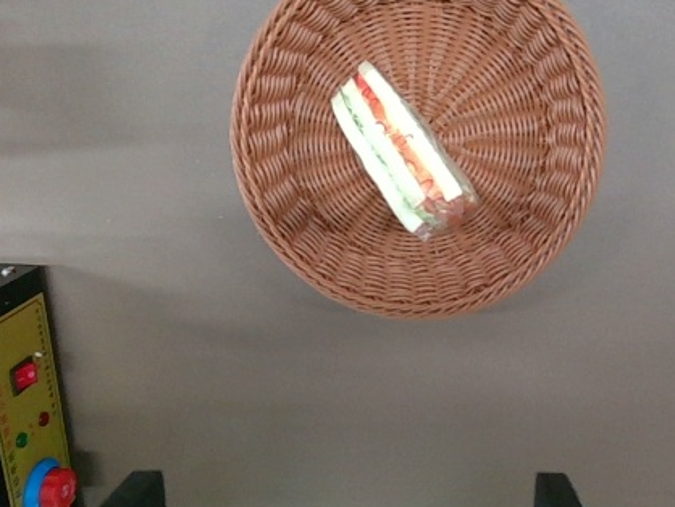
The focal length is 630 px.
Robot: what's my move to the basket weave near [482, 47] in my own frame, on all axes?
Right: 0.079 metres / up: 0.181 metres / forward: 0.376 metres
